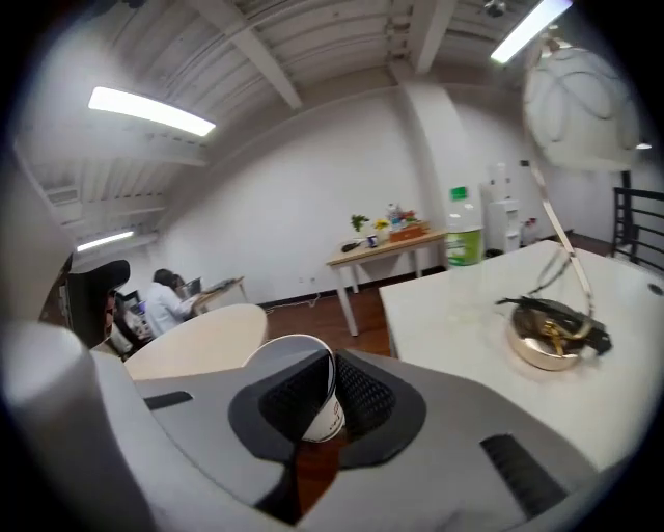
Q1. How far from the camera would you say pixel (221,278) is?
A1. Close to 2.67m.

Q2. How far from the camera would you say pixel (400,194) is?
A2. Close to 1.84m.

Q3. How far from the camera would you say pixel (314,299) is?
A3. Close to 2.46m.

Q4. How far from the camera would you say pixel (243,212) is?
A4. Close to 2.18m.

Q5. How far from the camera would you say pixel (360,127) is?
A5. Close to 1.60m.

